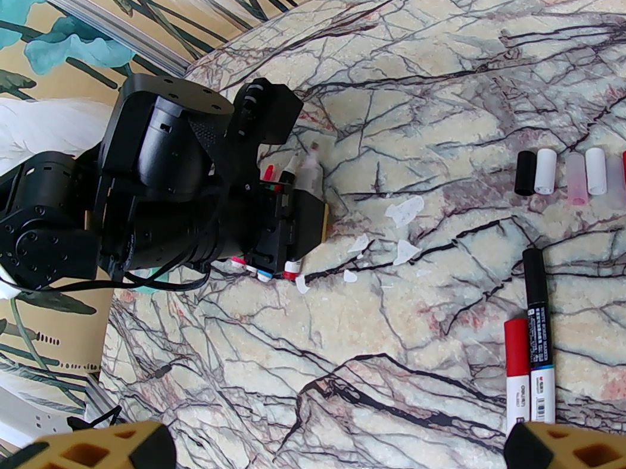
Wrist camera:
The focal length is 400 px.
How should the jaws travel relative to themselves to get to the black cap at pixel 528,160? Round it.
13 cm to the right, then 0 cm up, then 20 cm forward
